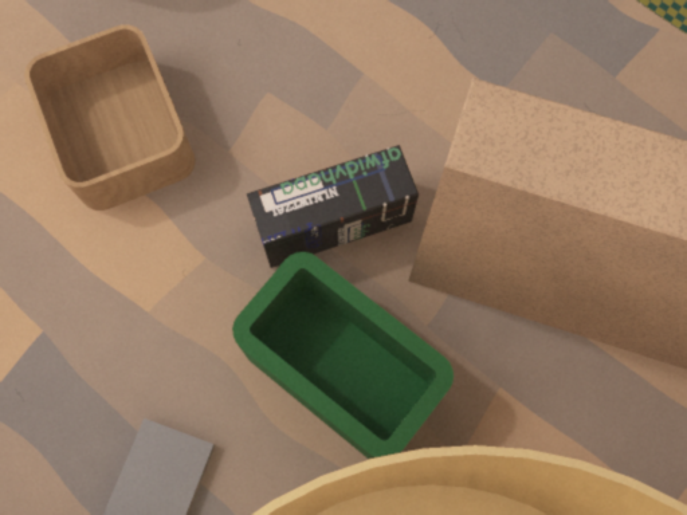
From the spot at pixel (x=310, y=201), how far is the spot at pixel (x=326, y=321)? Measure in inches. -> 2
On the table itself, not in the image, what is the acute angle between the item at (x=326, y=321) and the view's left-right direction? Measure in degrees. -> 39
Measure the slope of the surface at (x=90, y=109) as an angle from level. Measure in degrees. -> 0
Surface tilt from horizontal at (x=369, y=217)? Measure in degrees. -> 90
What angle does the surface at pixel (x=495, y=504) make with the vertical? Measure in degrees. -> 90
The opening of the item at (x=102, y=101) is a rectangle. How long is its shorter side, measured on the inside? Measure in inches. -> 2
